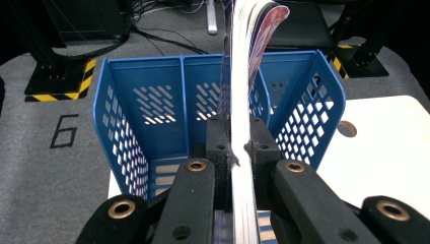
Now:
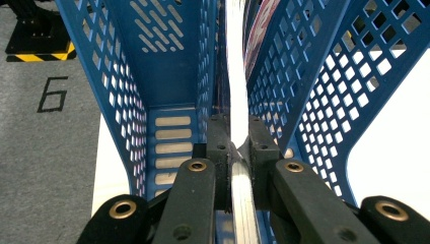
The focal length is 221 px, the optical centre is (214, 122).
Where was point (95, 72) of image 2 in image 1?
[114, 159]
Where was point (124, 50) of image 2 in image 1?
[131, 126]
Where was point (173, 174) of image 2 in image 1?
hidden
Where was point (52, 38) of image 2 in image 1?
[66, 79]
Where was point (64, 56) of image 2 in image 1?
[76, 95]
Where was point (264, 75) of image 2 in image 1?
hidden
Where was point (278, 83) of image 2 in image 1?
hidden
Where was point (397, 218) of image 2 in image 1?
on the gripper
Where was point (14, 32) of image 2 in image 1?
[33, 74]
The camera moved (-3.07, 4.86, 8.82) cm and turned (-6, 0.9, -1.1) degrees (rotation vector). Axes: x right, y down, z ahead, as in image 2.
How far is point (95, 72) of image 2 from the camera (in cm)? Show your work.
Same point in image 1: (114, 159)
Lens distortion: small
With the camera's turn undone = (114, 159) rotated by (6, -0.9, 1.1) degrees = (110, 134)
Shift in y = 134 - 72 = 62 px
Pixels from centre = 134 - 122 = 12 px
Depth = (focal length × move down - pixels from centre × move ahead) / shift = (221 × 4.86 - 12 × 8.82) / 62 = (1074.06 - 105.84) / 62 = 968.22 / 62 = 15.6 cm
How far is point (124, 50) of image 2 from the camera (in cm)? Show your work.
Same point in image 1: (131, 126)
Lens distortion: small
With the camera's turn undone = (131, 126) rotated by (6, -0.9, 1.1) degrees = (127, 101)
Shift in y = 101 - 50 = 51 px
Pixels from centre = 101 - 122 = -21 px
Depth = (focal length × move down - pixels from centre × move ahead) / shift = (221 × 4.86 - (-21) × 8.82) / 51 = (1074.06 - (-185.22)) / 51 = 1259.28 / 51 = 24.7 cm
